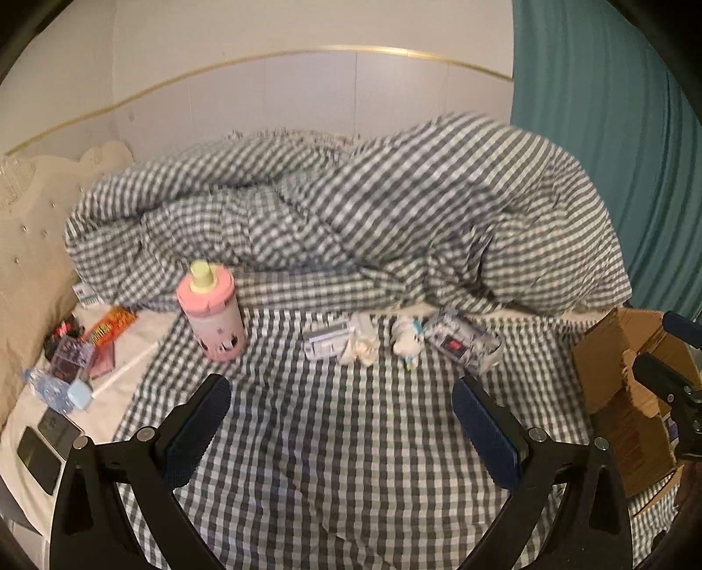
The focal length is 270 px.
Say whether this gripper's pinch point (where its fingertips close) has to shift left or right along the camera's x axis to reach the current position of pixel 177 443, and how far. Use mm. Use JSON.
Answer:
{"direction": "left", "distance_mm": 49}

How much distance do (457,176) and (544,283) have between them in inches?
9.81

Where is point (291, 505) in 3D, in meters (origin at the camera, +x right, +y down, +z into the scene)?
(-0.055, 0.229, 0.234)

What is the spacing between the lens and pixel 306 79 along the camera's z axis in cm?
86.4

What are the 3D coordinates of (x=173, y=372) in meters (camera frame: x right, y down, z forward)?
(-0.263, 0.115, 0.357)

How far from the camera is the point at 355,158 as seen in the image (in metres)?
0.336

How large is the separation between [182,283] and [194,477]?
10.30 inches

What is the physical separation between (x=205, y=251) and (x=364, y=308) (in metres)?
0.295

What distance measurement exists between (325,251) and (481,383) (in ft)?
1.019

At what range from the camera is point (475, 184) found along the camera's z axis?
0.325 meters

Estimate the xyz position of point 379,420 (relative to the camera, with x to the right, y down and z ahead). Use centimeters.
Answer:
(5.0, 15.5, 32.2)

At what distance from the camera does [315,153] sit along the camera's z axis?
1.677ft

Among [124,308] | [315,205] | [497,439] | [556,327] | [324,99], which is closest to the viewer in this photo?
[497,439]

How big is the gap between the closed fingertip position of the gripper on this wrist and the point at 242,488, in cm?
24.8

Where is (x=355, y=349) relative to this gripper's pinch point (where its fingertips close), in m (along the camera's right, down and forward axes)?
(0.021, 0.034, 0.247)

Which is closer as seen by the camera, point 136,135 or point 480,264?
point 480,264

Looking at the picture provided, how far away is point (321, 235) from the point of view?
38.4 cm

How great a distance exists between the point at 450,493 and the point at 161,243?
1.984 feet

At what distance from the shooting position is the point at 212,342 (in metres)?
0.364

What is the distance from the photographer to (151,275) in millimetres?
420

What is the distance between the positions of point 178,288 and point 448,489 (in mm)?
432

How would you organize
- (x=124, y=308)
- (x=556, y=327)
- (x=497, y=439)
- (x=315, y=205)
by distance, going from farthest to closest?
(x=124, y=308) > (x=556, y=327) > (x=315, y=205) > (x=497, y=439)

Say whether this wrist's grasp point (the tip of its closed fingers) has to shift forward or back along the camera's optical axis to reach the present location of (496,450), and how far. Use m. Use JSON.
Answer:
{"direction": "back", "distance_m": 0.064}

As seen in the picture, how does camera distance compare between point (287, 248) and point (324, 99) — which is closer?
point (287, 248)

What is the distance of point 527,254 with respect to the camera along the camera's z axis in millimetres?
368

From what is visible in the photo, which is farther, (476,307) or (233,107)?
(233,107)

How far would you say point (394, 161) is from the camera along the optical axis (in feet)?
1.053
